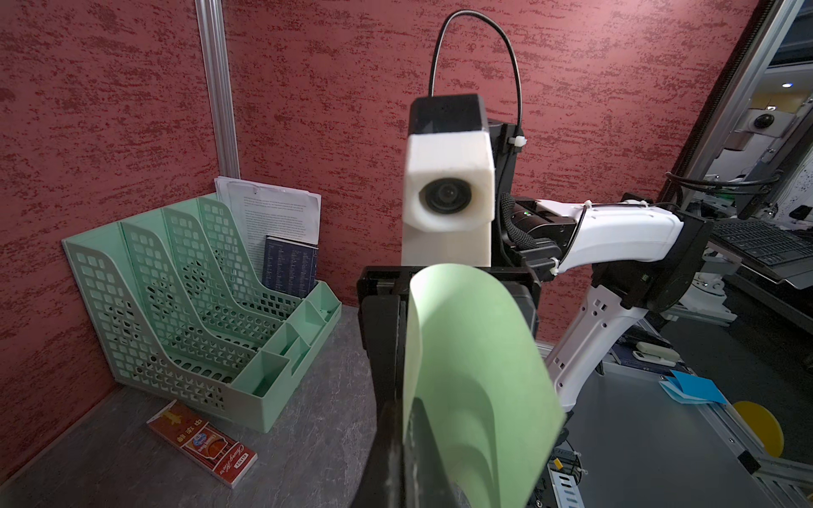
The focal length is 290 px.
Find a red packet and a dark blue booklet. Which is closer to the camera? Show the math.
Red packet: at (221, 454), depth ≈ 45.2 cm
Dark blue booklet: at (289, 265), depth ≈ 70.7 cm
Comparison: 45.2 < 70.7
Answer: red packet
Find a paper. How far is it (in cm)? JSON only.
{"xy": [272, 210], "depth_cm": 69.4}
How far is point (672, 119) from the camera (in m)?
0.56
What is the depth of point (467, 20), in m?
0.55
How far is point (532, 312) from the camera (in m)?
0.14
